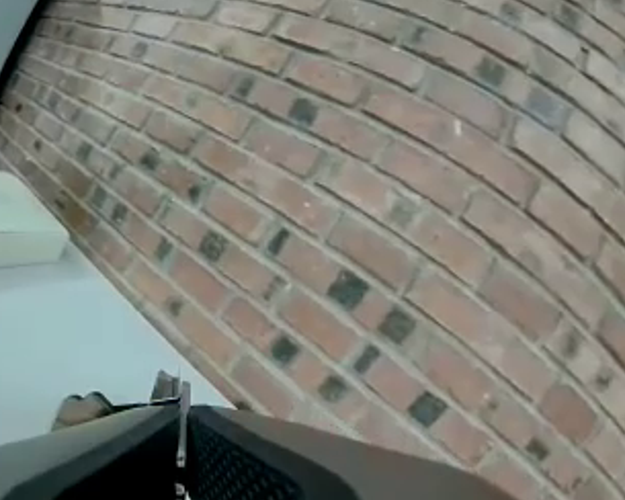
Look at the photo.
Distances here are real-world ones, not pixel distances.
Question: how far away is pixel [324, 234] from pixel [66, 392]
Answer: About 367 millimetres.

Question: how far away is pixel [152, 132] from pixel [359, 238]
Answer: About 385 millimetres.

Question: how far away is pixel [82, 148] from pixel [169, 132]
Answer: About 221 millimetres.

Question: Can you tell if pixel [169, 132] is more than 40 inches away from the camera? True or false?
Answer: False.

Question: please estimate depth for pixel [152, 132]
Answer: About 468 millimetres.

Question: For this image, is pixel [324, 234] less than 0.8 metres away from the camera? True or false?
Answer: True.

